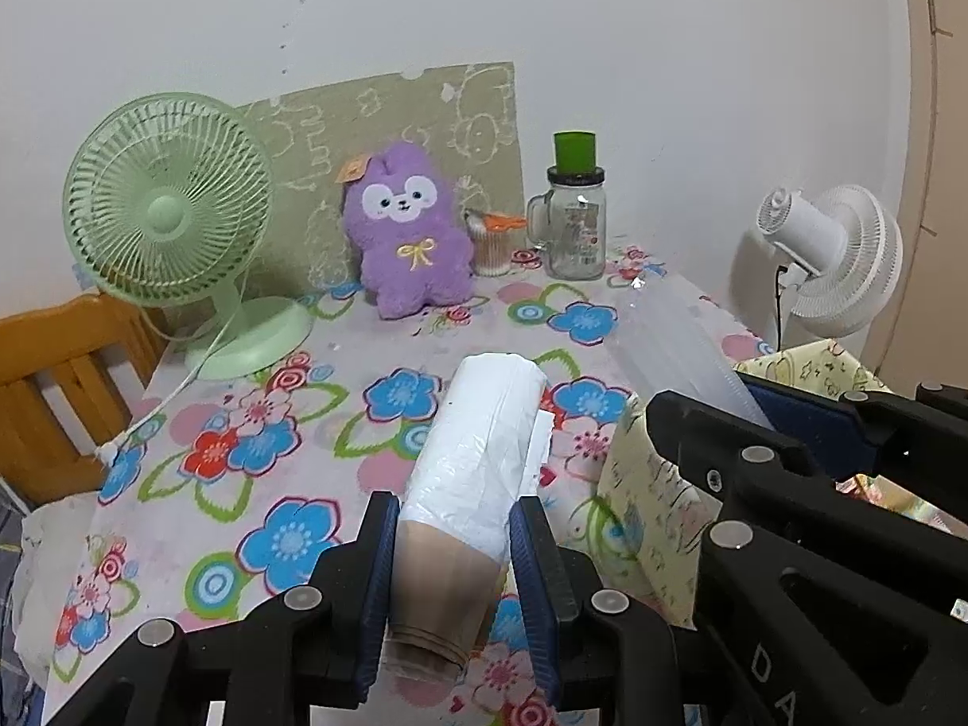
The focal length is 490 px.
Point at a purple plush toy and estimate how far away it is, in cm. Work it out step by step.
Location: (398, 213)
Opposite edges: (356, 244), (455, 214)
Apparent span = √((455 − 356)² + (244 − 214)²) = 103 px
Actual span ≈ 12.6 cm
Depth = focal length × actual span ÷ apparent span = 490 × 12.6 ÷ 103 = 59.9 cm
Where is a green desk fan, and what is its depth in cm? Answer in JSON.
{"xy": [168, 188], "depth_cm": 36.0}
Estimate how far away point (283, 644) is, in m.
0.06
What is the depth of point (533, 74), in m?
0.58
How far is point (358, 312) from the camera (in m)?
0.61
